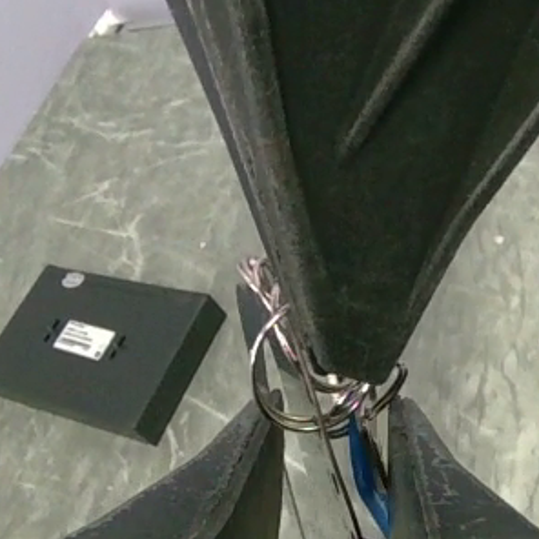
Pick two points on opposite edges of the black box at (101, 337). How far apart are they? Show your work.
Physical size ≈ 10.0 cm
Endpoints: (76, 419), (119, 281)
Size in pixels = √((119 - 76)² + (419 - 281)²) = 145 px
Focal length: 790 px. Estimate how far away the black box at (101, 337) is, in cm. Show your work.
Distance = focal length × physical size / size in pixels = 790 × 10.0 / 145 = 54.5 cm
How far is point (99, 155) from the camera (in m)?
0.69
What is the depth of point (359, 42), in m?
0.10
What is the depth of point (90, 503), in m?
0.48
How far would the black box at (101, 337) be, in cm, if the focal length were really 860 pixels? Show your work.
Distance = focal length × physical size / size in pixels = 860 × 10.0 / 145 = 59.3 cm
